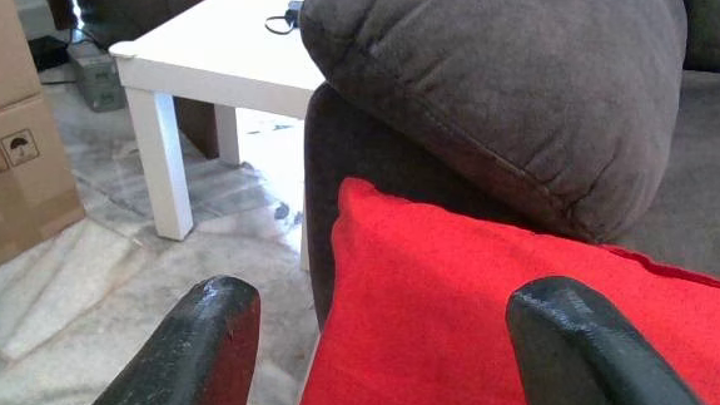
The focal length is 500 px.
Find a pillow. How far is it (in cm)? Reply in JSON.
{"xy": [535, 78], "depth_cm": 27.9}
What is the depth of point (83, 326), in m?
0.78
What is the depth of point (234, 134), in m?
1.09
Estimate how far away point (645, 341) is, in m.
0.07
